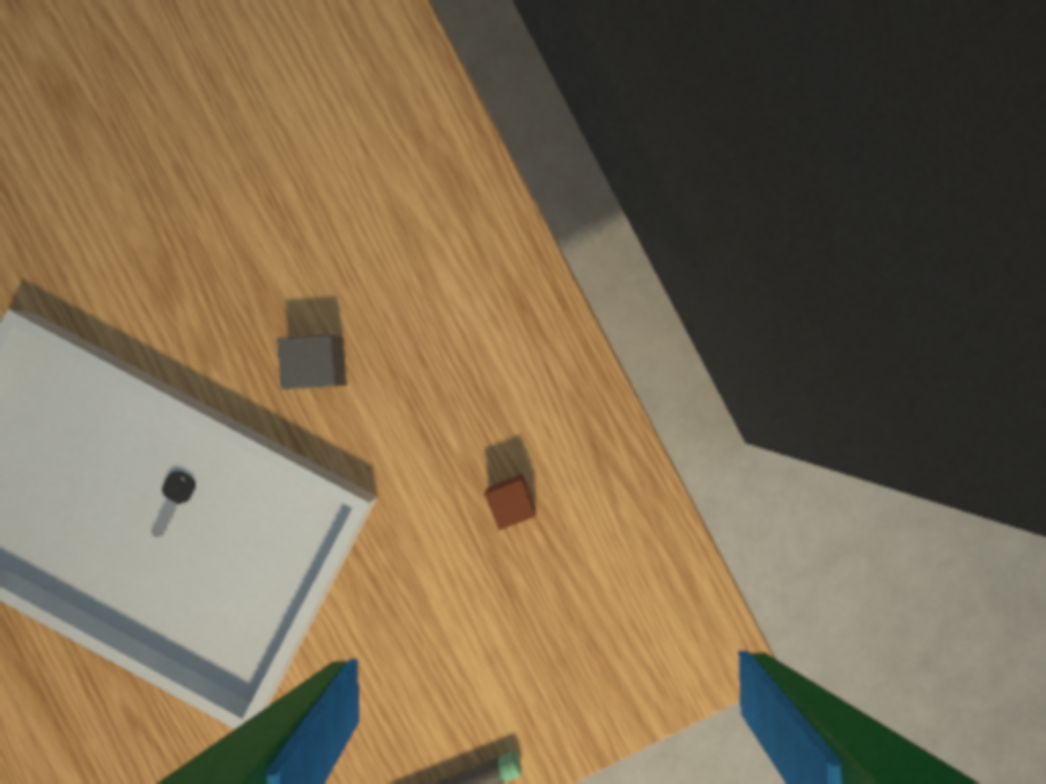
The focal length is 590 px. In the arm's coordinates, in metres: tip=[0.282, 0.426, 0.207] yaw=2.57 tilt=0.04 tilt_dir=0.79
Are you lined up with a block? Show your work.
Block: at (509, 503)
Where the gripper would land: (544, 475)
Gap right in the image ≈ -0.021 m
Gap up in the image ≈ -0.012 m
Image right, in the arm's axes = (cos(yaw), sin(yaw)) = (cos(2.57), sin(2.57)) = (-0.841, 0.541)
Image up, in the arm's axes = (-sin(yaw), cos(yaw)) = (-0.541, -0.841)
Move = gap right × image right + gap up × image up = -0.021 × (-0.841, 0.541) + (-0.012) × (-0.541, -0.841) = (0.024, -0.001) m
Target = tip + move = (0.282, 0.426) + (0.024, -0.001) = (0.306, 0.425) m
Distance to move = √(0.024² + (-0.001)²) = 0.024 m
Lined up (within 0.02 m)? 0.024 ≥ 0.02, so no
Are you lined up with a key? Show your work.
Key: at (174, 499)
Where the gripper would land: (544, 475)
Gap right in the image ≈ -0.234 m
Gap up in the image ≈ -0.008 m
Image right, in the arm's axes = (cos(yaw), sin(yaw)) = (cos(2.57), sin(2.57)) = (-0.841, 0.541)
Image up, in the arm's axes = (-sin(yaw), cos(yaw)) = (-0.541, -0.841)
Move = gap right × image right + gap up × image up = -0.234 × (-0.841, 0.541) + (-0.008) × (-0.541, -0.841) = (0.201, -0.120) m
Target = tip + move = (0.282, 0.426) + (0.201, -0.120) = (0.483, 0.306) m
Distance to move = √(0.201² + (-0.120)²) = 0.234 m
Lined up (within 0.02 m)? 0.234 ≥ 0.02, so no
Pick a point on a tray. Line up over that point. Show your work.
Tray: at (109, 501)
Where the gripper would land: (544, 475)
Gap right in the image ≈ -0.278 m
Gap up in the image ≈ -0.009 m
Image right, in the arm's axes = (cos(yaw), sin(yaw)) = (cos(2.57), sin(2.57)) = (-0.841, 0.541)
Image up, in the arm's axes = (-sin(yaw), cos(yaw)) = (-0.541, -0.841)
Move = gap right × image right + gap up × image up = -0.278 × (-0.841, 0.541) + (-0.009) × (-0.541, -0.841) = (0.239, -0.143) m
Target = tip + move = (0.282, 0.426) + (0.239, -0.143) = (0.521, 0.283) m
Distance to move = √(0.239² + (-0.143)²) = 0.279 m
Already lined up (within 0.02 m)? 0.279 ≥ 0.02, so no
